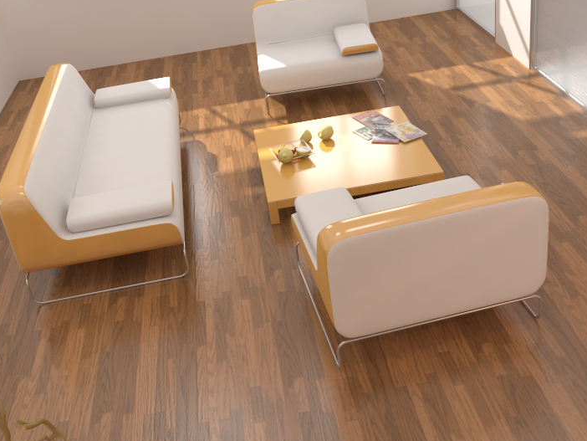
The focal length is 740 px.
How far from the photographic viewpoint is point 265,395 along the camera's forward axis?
306cm

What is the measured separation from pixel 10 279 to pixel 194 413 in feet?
5.24

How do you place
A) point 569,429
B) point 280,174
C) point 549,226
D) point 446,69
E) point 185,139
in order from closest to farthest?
point 569,429 < point 549,226 < point 280,174 < point 185,139 < point 446,69

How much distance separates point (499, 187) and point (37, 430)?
2.11 metres

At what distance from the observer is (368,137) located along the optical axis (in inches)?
182

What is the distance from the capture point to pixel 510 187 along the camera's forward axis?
2.94 meters

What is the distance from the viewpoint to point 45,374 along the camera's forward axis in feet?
11.0

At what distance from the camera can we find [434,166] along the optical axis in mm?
4214

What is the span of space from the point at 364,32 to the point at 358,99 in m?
0.51

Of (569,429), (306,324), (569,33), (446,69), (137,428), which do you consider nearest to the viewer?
(569,429)

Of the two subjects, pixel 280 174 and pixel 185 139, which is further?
pixel 185 139

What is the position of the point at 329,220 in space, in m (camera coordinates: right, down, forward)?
(0.16, 0.00, 3.33)

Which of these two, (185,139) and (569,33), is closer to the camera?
(569,33)

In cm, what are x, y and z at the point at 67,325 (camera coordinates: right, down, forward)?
(-110, 51, 363)

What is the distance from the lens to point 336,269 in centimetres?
284

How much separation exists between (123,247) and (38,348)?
0.62 metres

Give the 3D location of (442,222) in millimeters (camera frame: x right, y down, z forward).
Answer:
(569, 6, 2839)

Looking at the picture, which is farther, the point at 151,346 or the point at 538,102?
the point at 538,102

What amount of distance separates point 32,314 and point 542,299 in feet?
8.09

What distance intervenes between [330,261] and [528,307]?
3.41 feet

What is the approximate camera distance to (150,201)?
3.71m

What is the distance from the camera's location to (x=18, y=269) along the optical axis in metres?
4.13

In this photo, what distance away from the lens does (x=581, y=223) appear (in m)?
3.82
